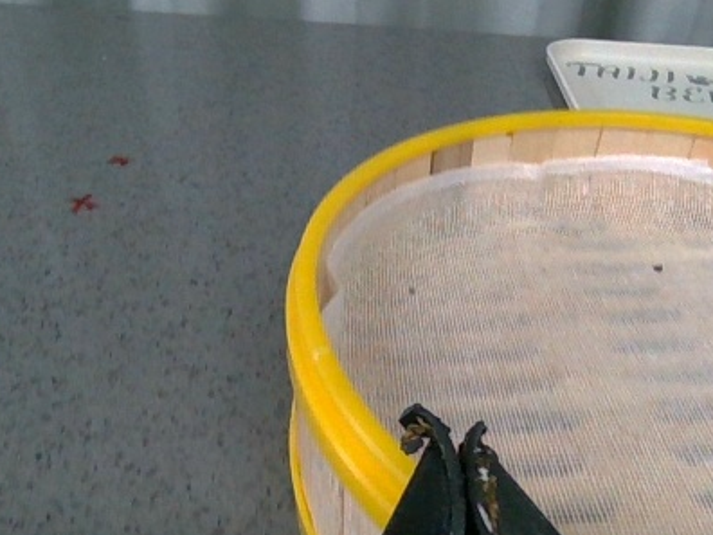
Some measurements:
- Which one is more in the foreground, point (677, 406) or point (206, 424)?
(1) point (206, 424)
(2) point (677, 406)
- 2
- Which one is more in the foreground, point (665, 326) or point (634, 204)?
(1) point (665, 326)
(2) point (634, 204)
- 1
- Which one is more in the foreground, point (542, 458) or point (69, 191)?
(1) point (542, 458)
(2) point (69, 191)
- 1
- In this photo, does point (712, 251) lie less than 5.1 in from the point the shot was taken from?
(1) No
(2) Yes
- 1
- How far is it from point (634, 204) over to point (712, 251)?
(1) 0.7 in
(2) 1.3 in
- 2
